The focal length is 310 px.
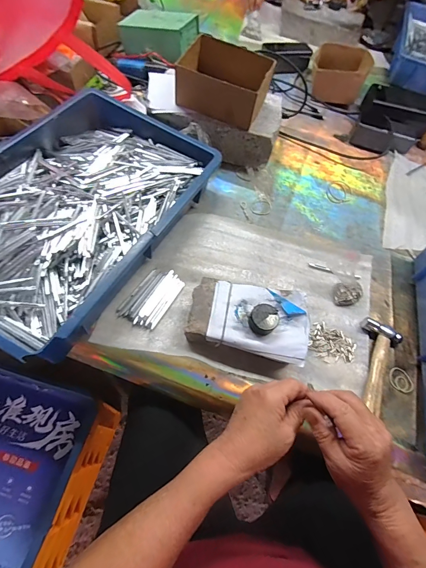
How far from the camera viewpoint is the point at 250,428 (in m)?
0.292

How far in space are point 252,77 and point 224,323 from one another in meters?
0.463

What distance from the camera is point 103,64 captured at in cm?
57.4

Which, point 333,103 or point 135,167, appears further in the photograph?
point 333,103

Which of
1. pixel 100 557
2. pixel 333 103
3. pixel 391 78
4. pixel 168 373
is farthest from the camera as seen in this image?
pixel 391 78

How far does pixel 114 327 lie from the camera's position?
0.428 m

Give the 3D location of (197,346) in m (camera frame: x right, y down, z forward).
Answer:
(-0.023, 0.089, 0.438)

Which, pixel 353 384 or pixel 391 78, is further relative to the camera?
pixel 391 78

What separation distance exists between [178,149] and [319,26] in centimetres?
65.4

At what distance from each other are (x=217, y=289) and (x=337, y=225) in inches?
11.65

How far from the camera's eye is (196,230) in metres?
0.511

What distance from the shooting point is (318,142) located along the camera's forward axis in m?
0.675

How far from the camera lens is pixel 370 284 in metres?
0.517

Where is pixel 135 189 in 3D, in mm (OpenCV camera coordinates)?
(-127, -154, 499)

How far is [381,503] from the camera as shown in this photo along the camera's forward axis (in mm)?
276

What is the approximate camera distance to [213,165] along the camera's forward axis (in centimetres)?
51.3

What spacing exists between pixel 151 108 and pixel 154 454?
0.575 meters

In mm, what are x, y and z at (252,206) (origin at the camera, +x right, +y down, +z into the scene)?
(75, -146, 576)

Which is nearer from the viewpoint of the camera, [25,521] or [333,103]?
[25,521]

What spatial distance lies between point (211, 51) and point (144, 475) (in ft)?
2.314

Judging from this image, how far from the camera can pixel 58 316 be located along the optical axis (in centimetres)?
41.6

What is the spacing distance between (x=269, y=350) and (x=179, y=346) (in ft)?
0.407

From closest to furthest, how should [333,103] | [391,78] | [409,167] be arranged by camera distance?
[409,167]
[333,103]
[391,78]
